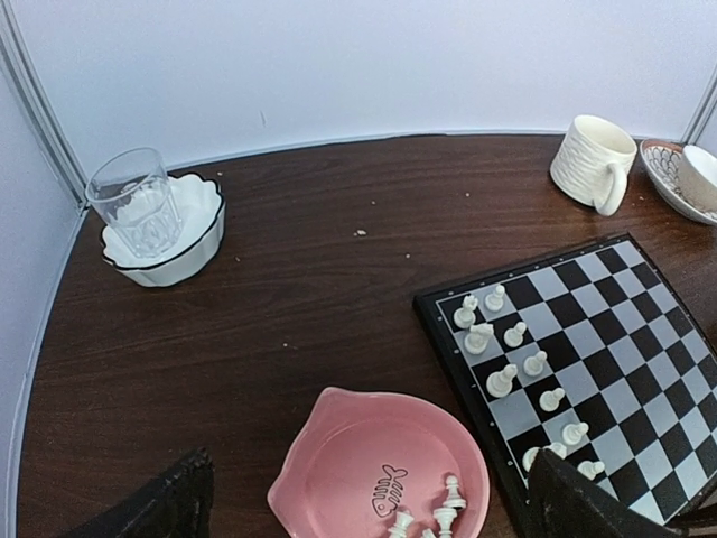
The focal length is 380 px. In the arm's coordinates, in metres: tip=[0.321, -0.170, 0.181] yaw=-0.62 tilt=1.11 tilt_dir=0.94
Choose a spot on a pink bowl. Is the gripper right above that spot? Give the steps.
Pink bowl: at (372, 454)
Going straight down, the gripper lands at: (366, 513)
Gap right in the picture ≈ 0.004 m
Gap up in the picture ≈ 0.042 m
Picture right, in the arm's axes = (cos(yaw), sin(yaw)) = (cos(-0.62), sin(-0.62)) = (0.814, -0.581)
Picture up, in the arm's axes = (-sin(yaw), cos(yaw)) = (0.581, 0.814)
Move = gap right × picture right + gap up × picture up = 0.004 × (0.814, -0.581) + 0.042 × (0.581, 0.814) = (0.028, 0.032) m
Goal = tip + move = (0.321, -0.170) + (0.028, 0.032) = (0.349, -0.138) m
Length of the move = √(0.028² + 0.032²) = 0.043 m
Lined up (within 0.02 m)? 0.043 ≥ 0.02, so no
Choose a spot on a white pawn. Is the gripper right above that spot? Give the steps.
White pawn: at (499, 383)
Going straight down, the gripper lands at: (366, 513)
Gap right in the picture ≈ 0.095 m
Gap up in the picture ≈ 0.087 m
Picture right, in the arm's axes = (cos(yaw), sin(yaw)) = (cos(-0.62), sin(-0.62)) = (0.814, -0.581)
Picture up, in the arm's axes = (-sin(yaw), cos(yaw)) = (0.581, 0.814)
Move = gap right × picture right + gap up × picture up = 0.095 × (0.814, -0.581) + 0.087 × (0.581, 0.814) = (0.128, 0.016) m
Goal = tip + move = (0.321, -0.170) + (0.128, 0.016) = (0.449, -0.154) m
Length of the move = √(0.128² + 0.016²) = 0.129 m
Lined up (within 0.02 m)? 0.129 ≥ 0.02, so no
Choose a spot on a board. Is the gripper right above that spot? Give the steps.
Board: at (631, 358)
Going straight down, the gripper lands at: (366, 513)
Gap right in the picture ≈ 0.233 m
Gap up in the picture ≈ 0.105 m
Picture right, in the arm's axes = (cos(yaw), sin(yaw)) = (cos(-0.62), sin(-0.62)) = (0.814, -0.581)
Picture up, in the arm's axes = (-sin(yaw), cos(yaw)) = (0.581, 0.814)
Move = gap right × picture right + gap up × picture up = 0.233 × (0.814, -0.581) + 0.105 × (0.581, 0.814) = (0.251, -0.050) m
Goal = tip + move = (0.321, -0.170) + (0.251, -0.050) = (0.572, -0.220) m
Length of the move = √(0.251² + (-0.050)²) = 0.256 m
Lined up (within 0.02 m)? 0.256 ≥ 0.02, so no
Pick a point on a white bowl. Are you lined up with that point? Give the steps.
White bowl: at (199, 201)
Going straight down, the gripper lands at: (366, 513)
Gap right in the picture ≈ -0.185 m
Gap up in the picture ≈ 0.282 m
Picture right, in the arm's axes = (cos(yaw), sin(yaw)) = (cos(-0.62), sin(-0.62)) = (0.814, -0.581)
Picture up, in the arm's axes = (-sin(yaw), cos(yaw)) = (0.581, 0.814)
Move = gap right × picture right + gap up × picture up = -0.185 × (0.814, -0.581) + 0.282 × (0.581, 0.814) = (0.013, 0.337) m
Goal = tip + move = (0.321, -0.170) + (0.013, 0.337) = (0.334, 0.167) m
Length of the move = √(0.013² + 0.337²) = 0.337 m
Lined up (within 0.02 m)? 0.337 ≥ 0.02, so no
